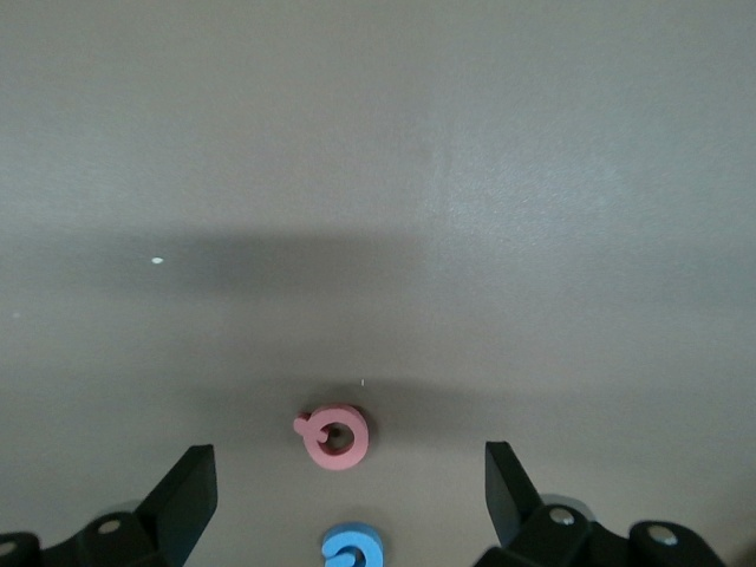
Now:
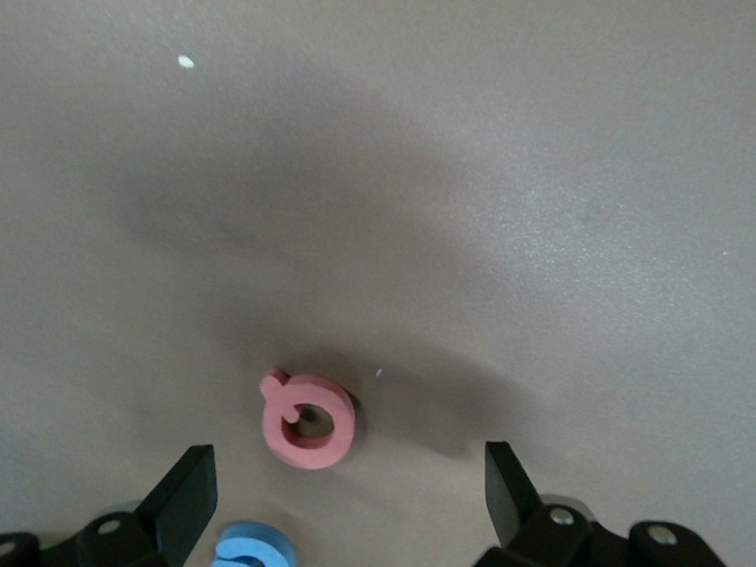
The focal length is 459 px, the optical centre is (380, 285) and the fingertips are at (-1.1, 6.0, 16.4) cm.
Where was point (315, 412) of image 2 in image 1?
[338, 428]
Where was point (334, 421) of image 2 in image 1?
[352, 430]
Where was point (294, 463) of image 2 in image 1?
[335, 467]
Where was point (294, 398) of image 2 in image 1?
[319, 424]
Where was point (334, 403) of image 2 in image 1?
[348, 418]
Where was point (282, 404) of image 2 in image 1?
[313, 432]
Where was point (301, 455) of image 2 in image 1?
[337, 460]
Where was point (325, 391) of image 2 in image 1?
[340, 412]
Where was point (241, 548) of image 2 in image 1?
[338, 543]
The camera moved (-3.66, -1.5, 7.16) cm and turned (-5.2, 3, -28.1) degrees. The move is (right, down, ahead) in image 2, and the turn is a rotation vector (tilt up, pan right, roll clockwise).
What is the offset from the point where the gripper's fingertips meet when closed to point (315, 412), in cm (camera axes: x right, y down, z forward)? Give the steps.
Same point in image 1: (338, 428)
Lens distortion: small
Corrected for the turn = (338, 428) rotated by (5.2, -3, 28.1) degrees = (264, 345)
Disparity in y = 345 - 412 = -67 px
Pixels from centre = 345 - 285 = 60 px
Depth = (focal length * move down - pixels from centre * move ahead) / disparity = (459 * (-1.5) - 60 * 7.16) / (-67) = (-688.5 - 429.6) / (-67) = -1118.1 / (-67) = 16.7 cm
Right of the camera = (x - centre x) * depth / focal length = (315 - 380) * 16.7 / 459 = -2.4 cm
Down from the camera = (y - centre y) * depth / focal length = (412 - 285) * 16.7 / 459 = 4.6 cm
Offset = (right, down, depth) - fingertips = (-2.4, 4.6, 16.7) - (-1.1, 6.0, 16.4) = (-1.3, -1.4, 0.3) cm
Between the fingers? maybe
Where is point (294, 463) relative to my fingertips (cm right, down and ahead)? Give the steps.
Same point in image 1: (335, 467)
Lens distortion: small
Corrected for the turn = (335, 467) rotated by (5.2, -3, 28.1) degrees = (244, 377)
Disparity in y = 377 - 463 = -86 px
Pixels from centre = 377 - 285 = 92 px
Depth = (focal length * move down - pixels from centre * move ahead) / disparity = (459 * (-1.5) - 92 * 7.16) / (-86) = (-688.5 - 658.72) / (-86) = -1347.22 / (-86) = 15.7 cm
Right of the camera = (x - centre x) * depth / focal length = (294 - 380) * 15.7 / 459 = -2.9 cm
Down from the camera = (y - centre y) * depth / focal length = (463 - 285) * 15.7 / 459 = 6.1 cm
Offset = (right, down, depth) - fingertips = (-2.9, 6.1, 15.7) - (-1.1, 6.0, 16.4) = (-1.8, 0.1, -0.7) cm
Between the fingers? yes
